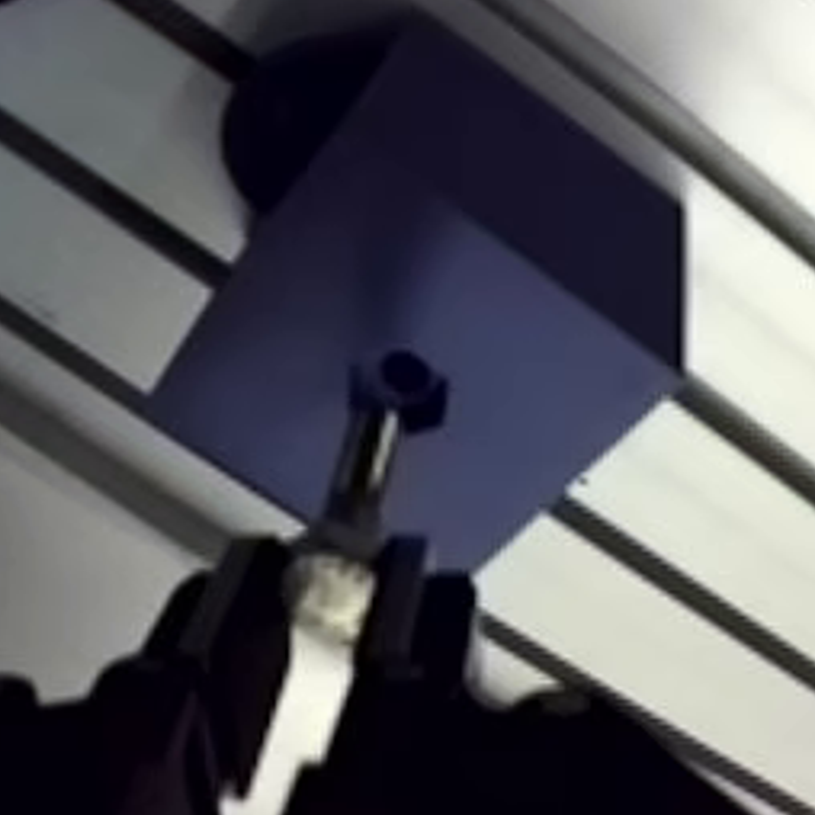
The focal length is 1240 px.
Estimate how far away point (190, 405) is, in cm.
22.8
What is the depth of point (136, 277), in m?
0.296
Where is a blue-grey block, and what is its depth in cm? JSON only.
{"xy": [463, 239], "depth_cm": 20.4}
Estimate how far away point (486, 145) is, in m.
0.224
